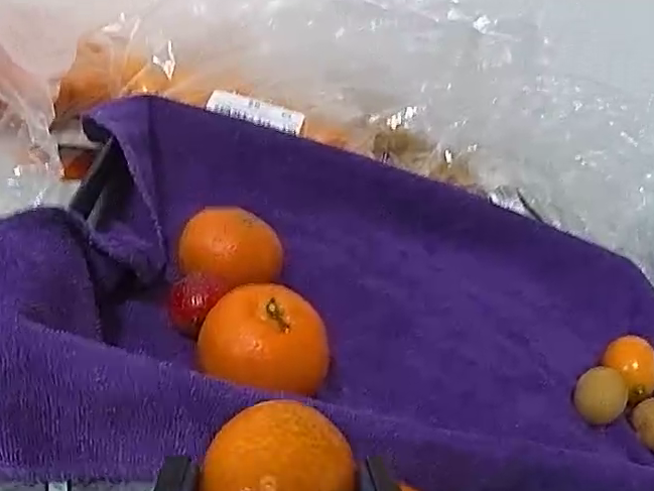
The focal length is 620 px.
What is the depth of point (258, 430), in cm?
11.0
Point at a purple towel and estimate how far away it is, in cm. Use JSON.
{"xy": [468, 319], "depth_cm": 29.4}
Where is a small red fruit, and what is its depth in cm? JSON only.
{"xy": [193, 291], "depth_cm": 21.4}
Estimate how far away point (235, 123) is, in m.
0.32
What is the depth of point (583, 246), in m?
0.36
